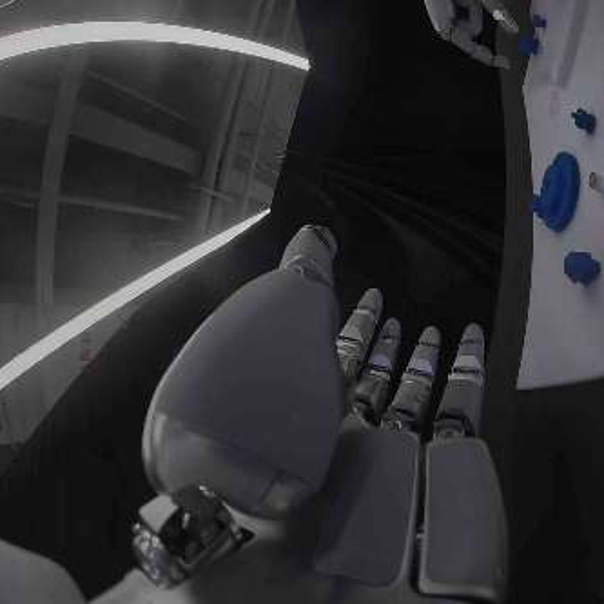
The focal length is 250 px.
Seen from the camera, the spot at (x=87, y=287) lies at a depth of 1.77 meters.
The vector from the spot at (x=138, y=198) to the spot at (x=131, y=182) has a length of 0.14 meters.
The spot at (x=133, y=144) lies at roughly 1.51 meters from the camera.
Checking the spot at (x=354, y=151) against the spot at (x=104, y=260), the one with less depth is the spot at (x=354, y=151).
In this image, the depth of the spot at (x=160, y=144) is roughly 1.72 meters.
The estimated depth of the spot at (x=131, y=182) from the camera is 1.78 meters.
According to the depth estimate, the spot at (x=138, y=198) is 1.89 meters from the camera.
